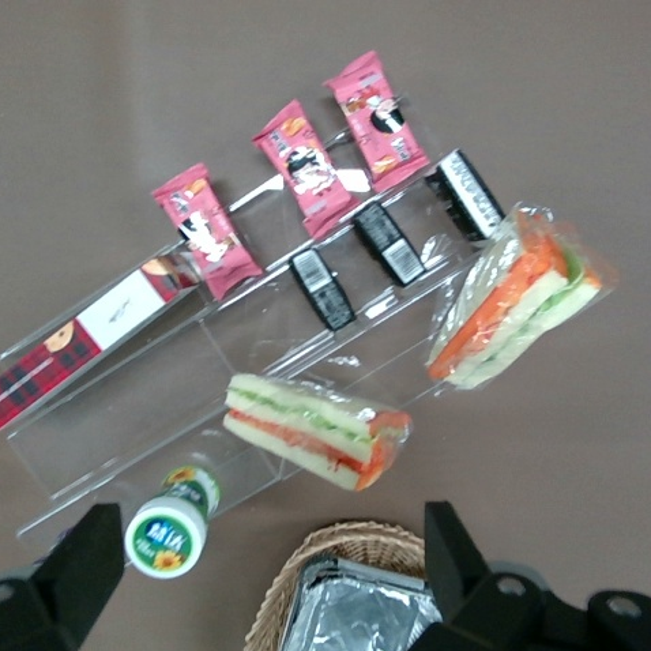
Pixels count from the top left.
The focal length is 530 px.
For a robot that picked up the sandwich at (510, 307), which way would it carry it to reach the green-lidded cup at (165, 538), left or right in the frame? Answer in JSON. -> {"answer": "left"}
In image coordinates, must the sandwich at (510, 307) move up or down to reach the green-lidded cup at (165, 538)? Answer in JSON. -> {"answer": "down"}
